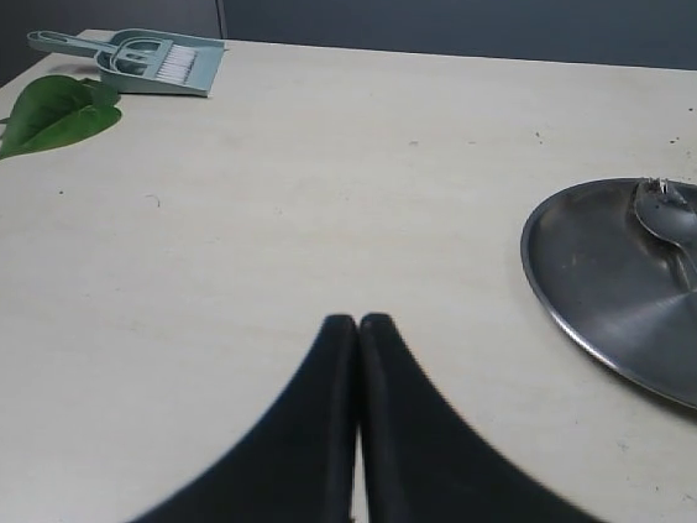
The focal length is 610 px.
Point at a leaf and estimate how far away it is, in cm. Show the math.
Location: (59, 111)
Edges: (8, 121), (118, 96)
Size in the image = √((118 − 8)² + (121 − 96)²) = 113 px
True size ≈ 9.5 cm
Distance from the camera = focal length × true size / size in the image = 610 × 9.5 / 113 = 51.3 cm
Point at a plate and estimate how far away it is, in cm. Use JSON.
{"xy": [619, 288], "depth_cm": 37.1}
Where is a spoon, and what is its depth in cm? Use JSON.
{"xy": [664, 213], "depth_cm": 40.5}
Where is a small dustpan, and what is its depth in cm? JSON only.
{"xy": [145, 62], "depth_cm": 60.2}
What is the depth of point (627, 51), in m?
0.930
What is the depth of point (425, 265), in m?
0.390
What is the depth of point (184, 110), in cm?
55.4
